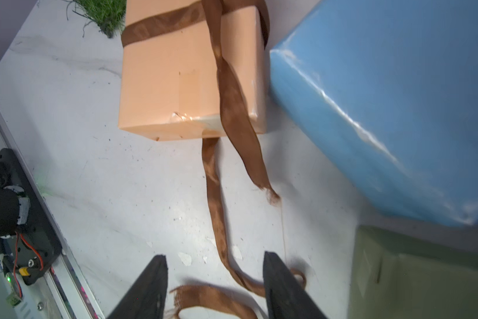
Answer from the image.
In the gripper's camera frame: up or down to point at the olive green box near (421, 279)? down
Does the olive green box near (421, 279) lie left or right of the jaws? right
